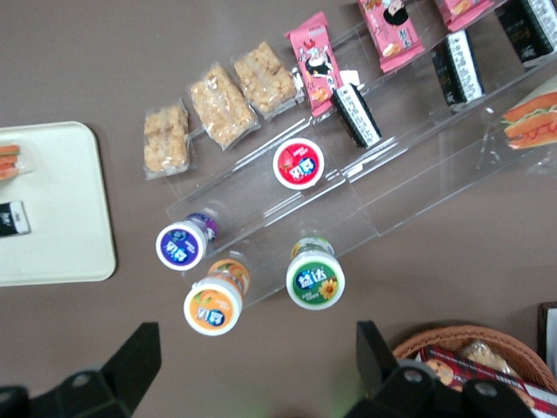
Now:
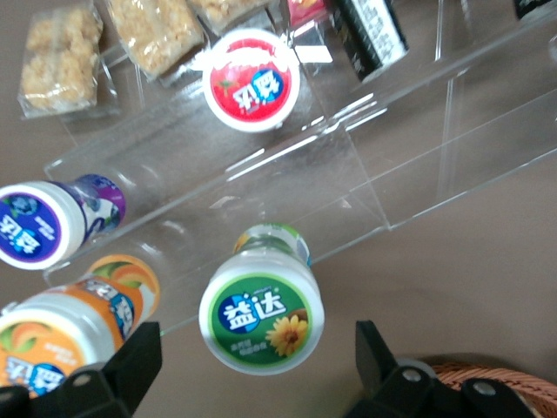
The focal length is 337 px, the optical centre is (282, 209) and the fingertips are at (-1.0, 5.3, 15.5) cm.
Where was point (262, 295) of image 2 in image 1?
[316, 270]
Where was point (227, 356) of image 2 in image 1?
[300, 301]
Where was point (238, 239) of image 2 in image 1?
[293, 247]
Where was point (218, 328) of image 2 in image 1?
[296, 288]
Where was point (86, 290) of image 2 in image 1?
[224, 276]
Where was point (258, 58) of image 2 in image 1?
[301, 152]
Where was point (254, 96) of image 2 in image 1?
[300, 171]
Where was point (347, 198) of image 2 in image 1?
[352, 219]
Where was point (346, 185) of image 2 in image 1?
[351, 212]
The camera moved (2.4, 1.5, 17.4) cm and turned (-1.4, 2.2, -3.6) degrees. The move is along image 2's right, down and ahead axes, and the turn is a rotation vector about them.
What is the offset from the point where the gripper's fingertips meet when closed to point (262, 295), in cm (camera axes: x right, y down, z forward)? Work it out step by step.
Same point in image 1: (316, 270)
Lens distortion: small
Corrected for the turn = (316, 270) rotated by (1.4, -2.2, 3.6) degrees = (299, 263)
Parallax in x = 299 - 262 = 37 px
Pixels from centre = 299 - 282 = 17 px
Depth = (focal length * move right - pixels from centre * move ahead) / parallax = (337 * 2.4 - 17 * 17.4) / 37 = (808.8 - 295.8) / 37 = 513 / 37 = 13.9 cm
Right of the camera = (x - centre x) * depth / focal length = (262 - 282) * 13.9 / 337 = -0.8 cm
Down from the camera = (y - centre y) * depth / focal length = (295 - 209) * 13.9 / 337 = 3.5 cm
Offset = (right, down, depth) - fingertips = (-0.8, 3.5, 13.9) - (-1.0, 5.3, 15.5) = (0.2, -1.8, -1.6) cm
Would the fingertips close on that exact spot? no
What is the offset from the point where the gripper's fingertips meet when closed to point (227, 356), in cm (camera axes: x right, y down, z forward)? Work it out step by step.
Same point in image 1: (300, 301)
Lens distortion: small
Corrected for the turn = (300, 301) rotated by (1.4, -2.2, 3.6) degrees = (281, 293)
Parallax in y = 293 - 356 = -63 px
Pixels from centre = 293 - 209 = 84 px
Depth = (focal length * move down - pixels from centre * move ahead) / parallax = (337 * 1.5 - 84 * 17.4) / (-63) = (505.5 - 1461.6) / (-63) = -956.1 / (-63) = 15.2 cm
Right of the camera = (x - centre x) * depth / focal length = (227 - 282) * 15.2 / 337 = -2.5 cm
Down from the camera = (y - centre y) * depth / focal length = (356 - 209) * 15.2 / 337 = 6.6 cm
Offset = (right, down, depth) - fingertips = (-2.5, 6.6, 15.2) - (-1.0, 5.3, 15.5) = (-1.5, 1.3, -0.3) cm
Would the fingertips close on that exact spot? maybe
